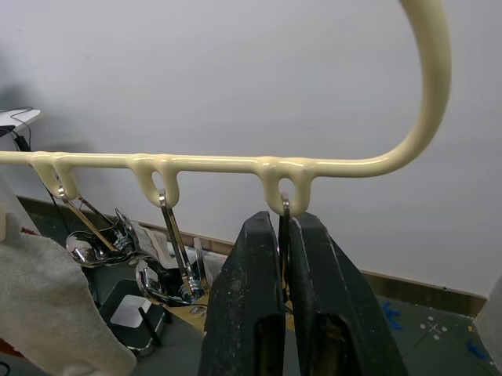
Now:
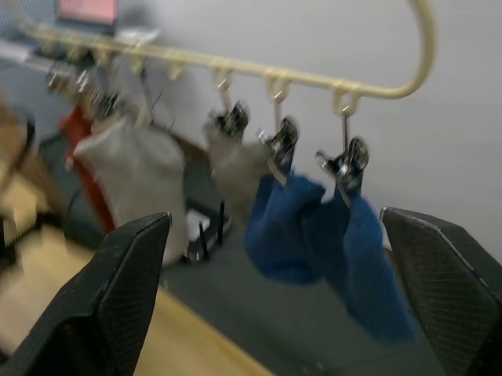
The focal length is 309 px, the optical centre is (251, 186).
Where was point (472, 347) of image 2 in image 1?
on the gripper
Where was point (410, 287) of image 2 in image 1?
on the gripper
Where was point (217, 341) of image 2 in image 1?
out of view
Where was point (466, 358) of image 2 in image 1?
on the gripper
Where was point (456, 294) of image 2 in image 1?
on the gripper
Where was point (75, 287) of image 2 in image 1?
on the gripper
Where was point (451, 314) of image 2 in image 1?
on the gripper
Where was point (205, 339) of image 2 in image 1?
out of view
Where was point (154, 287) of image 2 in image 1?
on the gripper
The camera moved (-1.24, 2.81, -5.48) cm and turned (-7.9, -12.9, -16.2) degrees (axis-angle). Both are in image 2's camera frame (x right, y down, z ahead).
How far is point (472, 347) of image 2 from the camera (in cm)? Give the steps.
In image 1: it moves with the camera, so can't triangulate
Depth ≈ 6.3 cm
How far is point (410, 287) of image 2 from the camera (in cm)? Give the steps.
In image 1: it moves with the camera, so can't triangulate
Depth ≈ 9.0 cm
